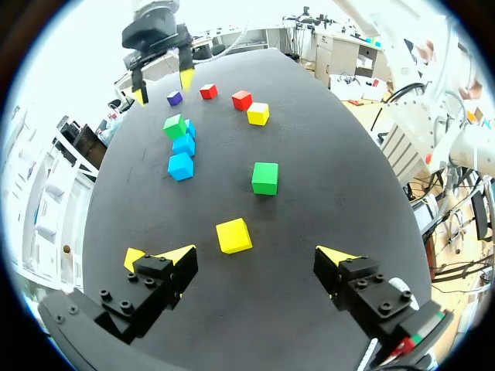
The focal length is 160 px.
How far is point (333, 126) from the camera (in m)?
0.263
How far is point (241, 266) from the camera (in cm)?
17.5
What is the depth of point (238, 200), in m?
0.216
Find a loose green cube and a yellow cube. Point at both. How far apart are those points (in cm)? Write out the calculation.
Loose green cube: at (264, 178), depth ≈ 19.3 cm
Yellow cube: at (233, 236), depth ≈ 16.5 cm
Offset in the image plane ≈ 7.1 cm
Depth offset = 19.3 − 16.5 = 2.8 cm
Distance = √(offset in the image plane² + depth offset²) = √(7.1² + 2.8²) = 7.6 cm
